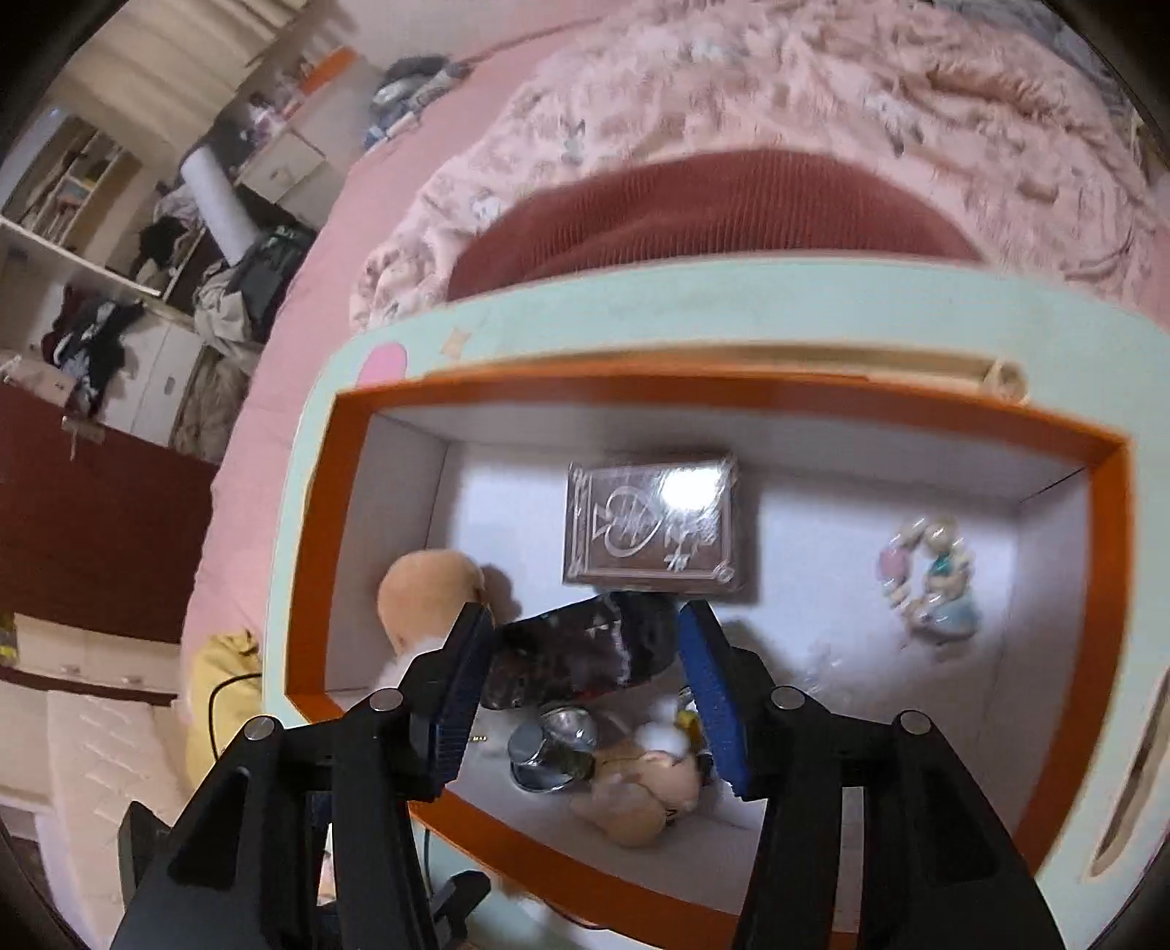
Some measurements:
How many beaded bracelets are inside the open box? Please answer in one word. One
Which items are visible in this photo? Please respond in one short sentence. An open tray, a clear case with a spade design, a beaded bracelet, a dark glossy object, small figurines, a bed and a gripper are visible.
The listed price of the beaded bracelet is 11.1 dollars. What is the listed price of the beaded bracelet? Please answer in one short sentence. The listed price of the beaded bracelet is 11.1 dollars.
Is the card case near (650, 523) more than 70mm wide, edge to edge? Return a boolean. False
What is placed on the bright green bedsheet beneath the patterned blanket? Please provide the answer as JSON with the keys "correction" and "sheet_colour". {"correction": "The bedsheet is not bright green.", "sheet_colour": "pink"}
